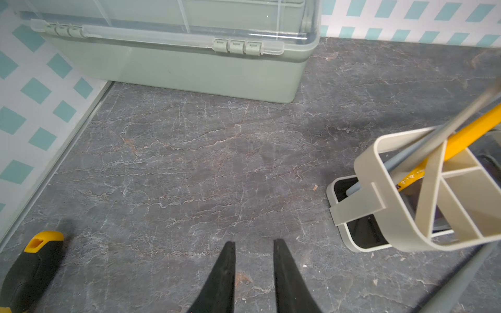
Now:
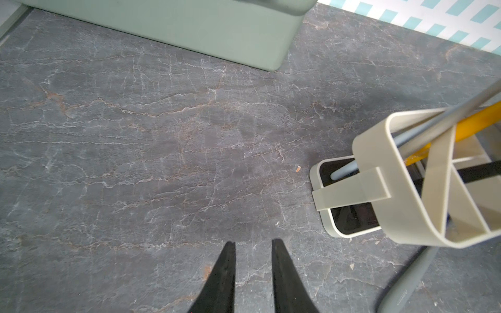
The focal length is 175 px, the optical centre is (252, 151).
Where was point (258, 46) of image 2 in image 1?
[273, 87]
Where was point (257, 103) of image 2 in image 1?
[276, 132]
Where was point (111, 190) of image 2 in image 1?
[164, 209]
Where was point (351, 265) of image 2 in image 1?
[375, 281]
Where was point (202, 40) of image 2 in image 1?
[228, 88]
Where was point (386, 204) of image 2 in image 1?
[383, 215]
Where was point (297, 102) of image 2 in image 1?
[311, 128]
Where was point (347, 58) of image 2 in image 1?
[358, 82]
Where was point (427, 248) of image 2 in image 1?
[464, 267]
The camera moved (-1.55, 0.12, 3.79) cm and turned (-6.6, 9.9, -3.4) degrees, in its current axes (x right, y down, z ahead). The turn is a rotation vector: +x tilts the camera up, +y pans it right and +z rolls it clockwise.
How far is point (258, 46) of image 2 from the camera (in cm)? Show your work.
Same point in image 1: (273, 87)
Lens distortion: small, but non-square pixels can throw off triangulation
Depth by eye ≈ 21.4 cm
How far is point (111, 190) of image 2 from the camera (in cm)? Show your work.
Same point in image 1: (164, 209)
Lens distortion: small
With the camera's turn undone = (164, 209) rotated by (6.6, -9.9, 3.4) degrees = (123, 186)
Parallax in x = 123 − 111 = 12 px
Pixels from centre = 123 − 252 = -129 px
Depth = (focal length × move right − pixels from centre × move ahead) ÷ parallax = (175 × (-1.55) − (-129) × 3.79) ÷ 12 = (-271.25 − (-488.91)) ÷ 12 = 217.66 ÷ 12 = 18.1 cm
